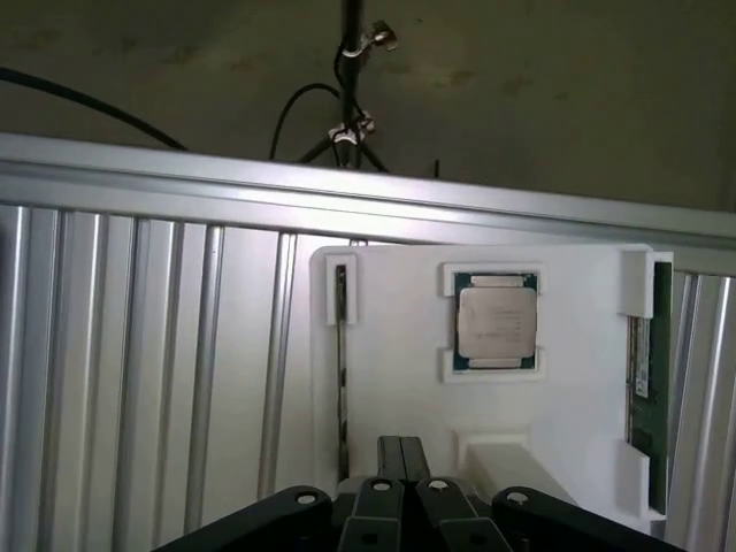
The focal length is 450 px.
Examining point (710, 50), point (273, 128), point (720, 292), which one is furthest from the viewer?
point (710, 50)

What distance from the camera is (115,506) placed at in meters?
0.25

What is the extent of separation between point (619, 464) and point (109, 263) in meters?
0.31

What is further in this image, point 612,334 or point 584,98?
point 584,98

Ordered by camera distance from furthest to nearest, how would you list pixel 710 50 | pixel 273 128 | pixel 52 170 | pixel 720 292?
1. pixel 710 50
2. pixel 273 128
3. pixel 720 292
4. pixel 52 170

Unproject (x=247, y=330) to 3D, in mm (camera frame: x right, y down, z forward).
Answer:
(-66, 27, 251)

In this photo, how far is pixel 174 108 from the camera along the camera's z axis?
1070 millimetres

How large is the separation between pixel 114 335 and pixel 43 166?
0.322 feet

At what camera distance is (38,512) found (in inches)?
9.63

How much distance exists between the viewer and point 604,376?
0.848ft

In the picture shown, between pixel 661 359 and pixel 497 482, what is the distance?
11.1 cm

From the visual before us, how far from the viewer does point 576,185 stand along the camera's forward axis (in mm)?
1133

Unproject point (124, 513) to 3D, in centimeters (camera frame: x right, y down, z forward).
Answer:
(-13.4, 12.9, 24.8)

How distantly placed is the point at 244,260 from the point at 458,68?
1.05 meters

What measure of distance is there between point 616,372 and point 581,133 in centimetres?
105.3

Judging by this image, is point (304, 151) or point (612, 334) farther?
point (304, 151)

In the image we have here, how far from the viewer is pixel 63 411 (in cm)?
24.4

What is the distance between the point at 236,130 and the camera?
107.9 cm

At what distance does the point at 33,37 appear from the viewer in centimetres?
104.8

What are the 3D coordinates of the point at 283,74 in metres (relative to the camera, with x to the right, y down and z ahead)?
(-0.202, -0.501, 1.089)

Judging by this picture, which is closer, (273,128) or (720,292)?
(720,292)

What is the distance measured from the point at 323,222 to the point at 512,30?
112.7cm

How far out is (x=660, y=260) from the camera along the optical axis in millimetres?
232
